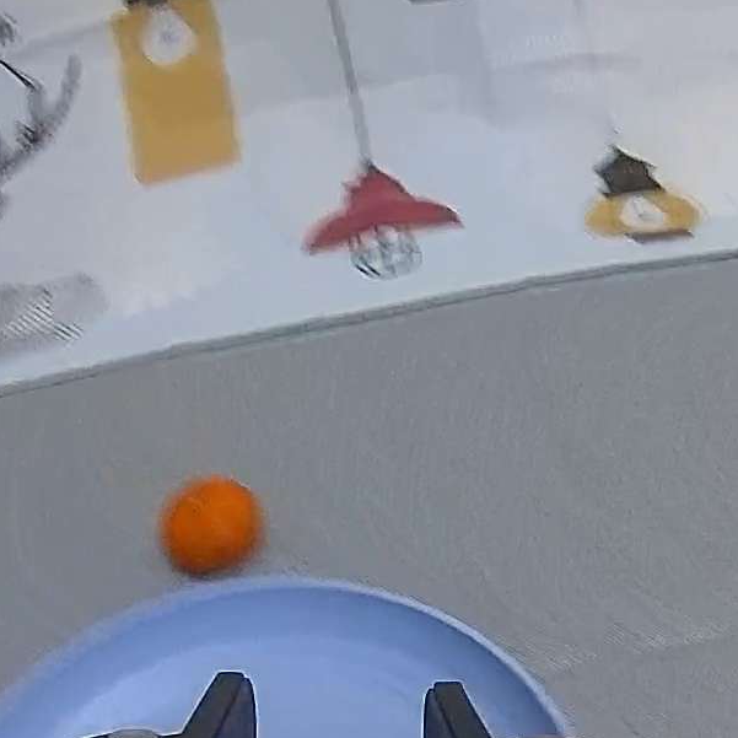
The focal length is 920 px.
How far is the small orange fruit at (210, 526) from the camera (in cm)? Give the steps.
Actual size ≈ 3.8 cm
Opposite edges: (161, 526), (262, 526)
Apparent size = 262 - 161 = 101 px
Distance from the camera = focal length * actual size / apparent size = 920 * 3.8 / 101 = 34.6 cm
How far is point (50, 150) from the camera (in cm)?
49.7
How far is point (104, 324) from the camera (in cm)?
47.1
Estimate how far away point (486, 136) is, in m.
0.474
